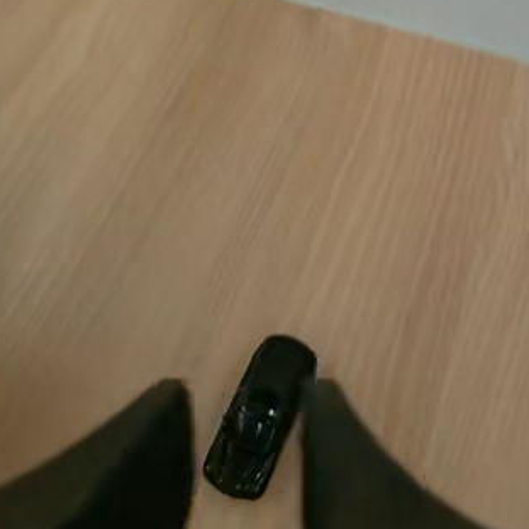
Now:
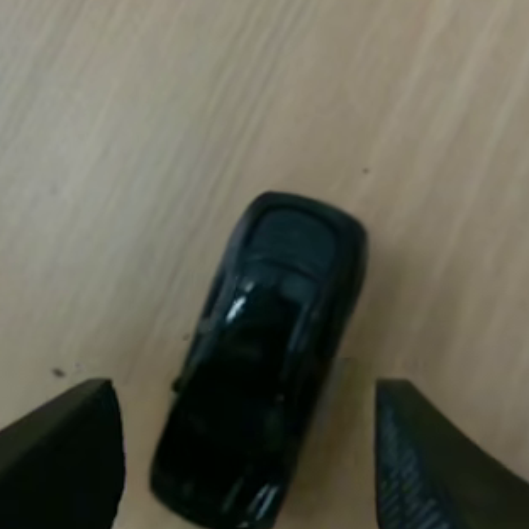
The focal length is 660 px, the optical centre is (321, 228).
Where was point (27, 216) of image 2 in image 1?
[118, 341]
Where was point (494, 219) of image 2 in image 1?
[349, 330]
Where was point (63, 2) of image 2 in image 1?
[136, 240]
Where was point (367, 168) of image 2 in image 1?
[288, 311]
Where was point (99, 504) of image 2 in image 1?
on the gripper
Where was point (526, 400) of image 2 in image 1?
[370, 412]
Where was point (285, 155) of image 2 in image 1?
[249, 306]
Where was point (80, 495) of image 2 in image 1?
on the gripper
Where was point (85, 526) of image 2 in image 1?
on the gripper
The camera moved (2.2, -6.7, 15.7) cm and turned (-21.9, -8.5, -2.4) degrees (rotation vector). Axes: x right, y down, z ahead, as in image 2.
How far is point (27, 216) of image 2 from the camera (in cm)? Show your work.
In image 1: (118, 341)
Lens distortion: small
Corrected for the turn = (118, 341) rotated by (21.9, 8.5, 2.4) degrees = (222, 79)
Disparity in x = 222 - 27 = 195 px
Pixels from centre = 222 - 321 = -99 px
Depth = (focal length × move right - pixels from centre × move ahead) / disparity = (660 × 2.2 - (-99) × 15.7) / 195 = (1452 - (-1554.3)) / 195 = 3006.3 / 195 = 15.4 cm
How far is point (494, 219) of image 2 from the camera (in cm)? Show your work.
In image 1: (349, 330)
Lens distortion: small
Corrected for the turn = (349, 330) rotated by (21.9, 8.5, 2.4) degrees = (452, 77)
Disparity in y = 77 - 219 = -142 px
Pixels from centre = 77 - 228 = -151 px
Depth = (focal length × move down - pixels from centre × move ahead) / disparity = (660 × (-6.7) - (-151) × 15.7) / (-142) = (-4422 - (-2370.7)) / (-142) = -2051.3 / (-142) = 14.4 cm
